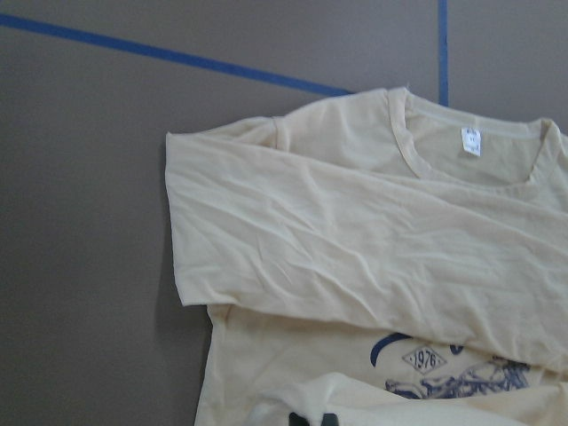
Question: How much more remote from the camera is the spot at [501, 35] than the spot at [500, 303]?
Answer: 7.7 centimeters

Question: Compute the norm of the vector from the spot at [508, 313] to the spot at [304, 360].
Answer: 18.4 centimeters

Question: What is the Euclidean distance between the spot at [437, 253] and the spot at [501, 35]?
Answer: 25.5 centimeters

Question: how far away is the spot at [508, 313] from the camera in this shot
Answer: 35.6 centimeters

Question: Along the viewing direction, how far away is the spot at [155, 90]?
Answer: 34.4 centimeters

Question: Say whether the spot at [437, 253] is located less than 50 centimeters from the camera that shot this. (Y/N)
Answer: Y

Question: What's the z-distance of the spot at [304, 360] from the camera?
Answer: 31.7 centimeters

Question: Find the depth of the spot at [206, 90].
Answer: 35.4 centimeters

